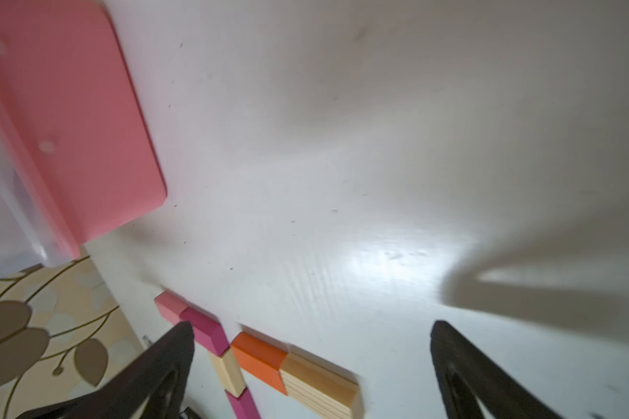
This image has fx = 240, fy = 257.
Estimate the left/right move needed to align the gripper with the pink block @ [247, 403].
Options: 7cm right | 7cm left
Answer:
7cm left
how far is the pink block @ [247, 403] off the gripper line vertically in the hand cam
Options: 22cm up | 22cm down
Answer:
22cm down
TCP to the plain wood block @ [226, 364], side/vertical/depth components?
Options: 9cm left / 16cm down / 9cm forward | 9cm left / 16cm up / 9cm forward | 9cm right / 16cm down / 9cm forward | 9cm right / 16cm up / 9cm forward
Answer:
9cm left / 16cm down / 9cm forward
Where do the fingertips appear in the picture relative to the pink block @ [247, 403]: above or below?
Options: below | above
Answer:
above
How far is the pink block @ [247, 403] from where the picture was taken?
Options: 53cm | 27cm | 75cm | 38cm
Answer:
27cm
